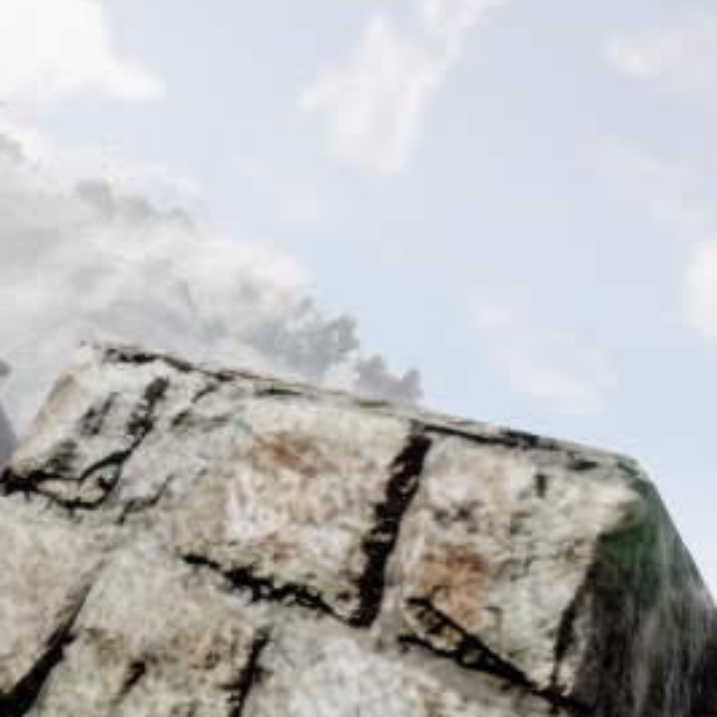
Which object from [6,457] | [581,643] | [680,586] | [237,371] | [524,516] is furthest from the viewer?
[6,457]

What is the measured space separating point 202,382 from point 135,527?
11.5 inches

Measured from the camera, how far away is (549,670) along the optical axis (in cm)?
118

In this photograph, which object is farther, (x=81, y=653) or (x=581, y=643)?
(x=81, y=653)

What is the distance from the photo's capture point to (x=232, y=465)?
159cm

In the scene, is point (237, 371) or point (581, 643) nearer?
point (581, 643)

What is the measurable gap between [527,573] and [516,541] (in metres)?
0.05

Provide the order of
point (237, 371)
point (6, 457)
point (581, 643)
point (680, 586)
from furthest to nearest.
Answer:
1. point (6, 457)
2. point (237, 371)
3. point (680, 586)
4. point (581, 643)

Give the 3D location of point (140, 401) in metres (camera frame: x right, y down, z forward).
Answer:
(-0.43, 0.08, 1.78)

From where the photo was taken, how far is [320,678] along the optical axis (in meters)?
1.33

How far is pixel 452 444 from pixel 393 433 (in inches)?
4.4

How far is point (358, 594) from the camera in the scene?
1.36 metres

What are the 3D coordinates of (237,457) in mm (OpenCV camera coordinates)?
(-211, 172, 1595)

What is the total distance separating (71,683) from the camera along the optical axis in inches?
60.1

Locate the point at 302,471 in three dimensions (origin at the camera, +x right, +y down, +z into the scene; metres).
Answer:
(-0.09, 0.19, 1.52)

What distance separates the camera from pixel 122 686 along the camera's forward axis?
148cm

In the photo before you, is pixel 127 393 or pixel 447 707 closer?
pixel 447 707

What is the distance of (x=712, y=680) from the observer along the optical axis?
1.78 metres

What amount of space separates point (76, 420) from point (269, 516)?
1.85 feet

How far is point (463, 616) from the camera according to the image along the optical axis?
1.27m

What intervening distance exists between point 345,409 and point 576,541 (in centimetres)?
47

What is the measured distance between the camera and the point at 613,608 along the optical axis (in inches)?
47.5

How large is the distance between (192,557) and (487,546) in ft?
1.75
